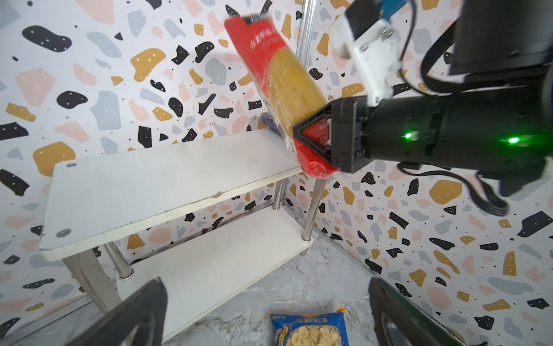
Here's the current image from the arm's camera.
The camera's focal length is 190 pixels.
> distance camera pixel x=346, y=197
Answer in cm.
68.1
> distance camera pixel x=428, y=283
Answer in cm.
55.9
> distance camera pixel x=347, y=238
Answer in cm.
72.6
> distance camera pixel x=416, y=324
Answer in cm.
6.5
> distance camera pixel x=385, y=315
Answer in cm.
8.0
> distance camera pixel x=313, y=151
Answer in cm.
24.6
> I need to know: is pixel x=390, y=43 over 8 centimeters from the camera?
yes
